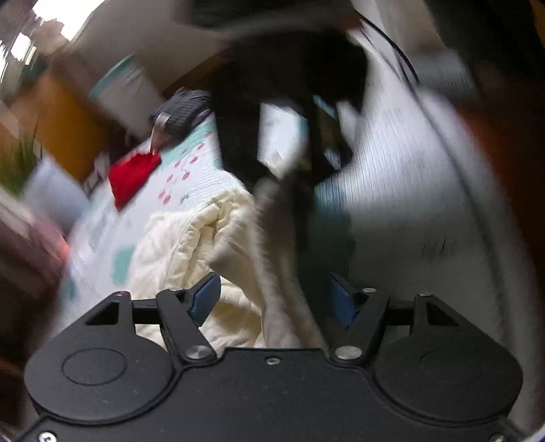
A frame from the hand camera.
Question: Is the point at (115, 76) more than 220 cm from where the picture was taken?
Answer: Nope.

Question: Depth of the point at (412, 185) from the viewer (centimeters)?
Answer: 21.0 cm.

Question: Determine the distance from the point at (466, 114) to the point at (115, 148). (Unit: centimeters)
Answer: 161.1 cm.

Question: Could you work out the distance between the point at (349, 98) and the point at (178, 108) (centimeters)?
Answer: 70.6 cm.

Question: Depth to the point at (466, 114), please. (Unit: centimeters)
Answer: 21.1 cm.

Question: Camera distance of the point at (115, 148) (centimeters)?
Answer: 127.1 cm.

Question: From the camera, how far is the point at (178, 108) (centimeters)?
Answer: 67.7 cm.

